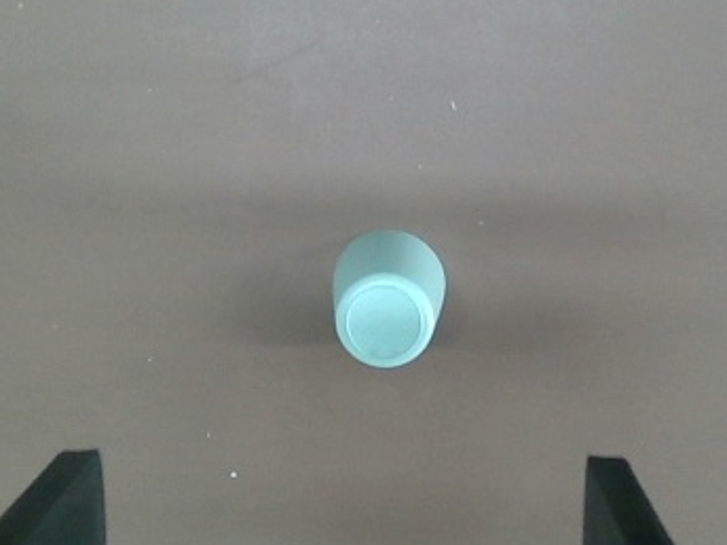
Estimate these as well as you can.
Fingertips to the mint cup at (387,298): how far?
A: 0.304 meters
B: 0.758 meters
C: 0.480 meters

A

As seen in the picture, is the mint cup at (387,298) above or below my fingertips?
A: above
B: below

A

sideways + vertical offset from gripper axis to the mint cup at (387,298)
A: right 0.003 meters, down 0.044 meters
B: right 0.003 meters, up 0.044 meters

A

